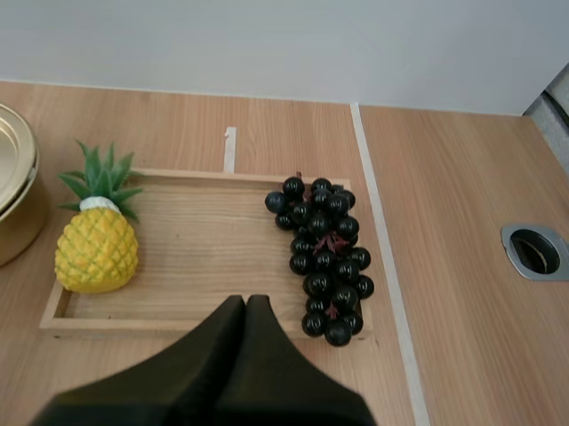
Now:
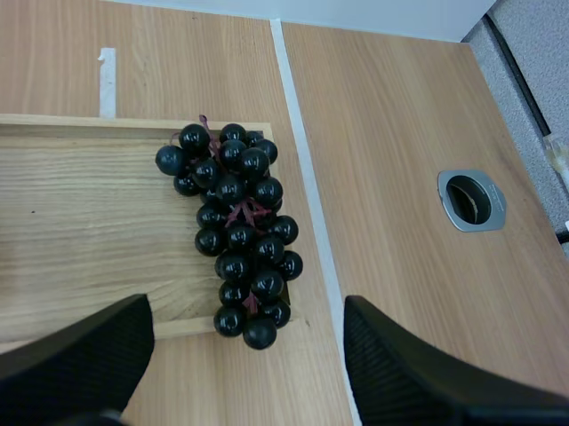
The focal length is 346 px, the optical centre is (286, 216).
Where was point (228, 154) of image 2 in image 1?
[317, 199]
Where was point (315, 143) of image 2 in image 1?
[386, 197]
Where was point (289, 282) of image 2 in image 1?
[362, 301]
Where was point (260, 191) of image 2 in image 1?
[342, 226]
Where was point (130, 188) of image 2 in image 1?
[242, 223]
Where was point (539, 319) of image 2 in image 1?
out of view
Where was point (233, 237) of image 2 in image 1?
[319, 260]
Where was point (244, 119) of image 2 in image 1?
[329, 176]
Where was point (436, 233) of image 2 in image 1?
[500, 279]
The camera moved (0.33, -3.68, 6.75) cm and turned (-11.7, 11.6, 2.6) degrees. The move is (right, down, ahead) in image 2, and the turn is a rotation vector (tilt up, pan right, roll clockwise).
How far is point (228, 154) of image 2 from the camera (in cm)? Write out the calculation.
In image 1: (317, 199)
Lens distortion: small
Corrected for the turn = (317, 199) rotated by (11.7, -11.6, -2.6) degrees = (244, 126)
Shift in y = 126 - 154 = -28 px
Pixels from centre = 126 - 216 = -90 px
Depth = (focal length * move down - pixels from centre * move ahead) / shift = (346 * (-3.68) - (-90) * 6.75) / (-28) = (-1273.28 - (-607.5)) / (-28) = -665.78 / (-28) = 23.8 cm
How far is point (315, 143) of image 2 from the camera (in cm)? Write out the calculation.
In image 1: (386, 197)
Lens distortion: small
Corrected for the turn = (386, 197) rotated by (11.7, -11.6, -2.6) degrees = (313, 123)
Shift in y = 123 - 143 = -20 px
Pixels from centre = 123 - 216 = -93 px
Depth = (focal length * move down - pixels from centre * move ahead) / shift = (346 * (-3.68) - (-93) * 6.75) / (-20) = (-1273.28 - (-627.75)) / (-20) = -645.53 / (-20) = 32.3 cm
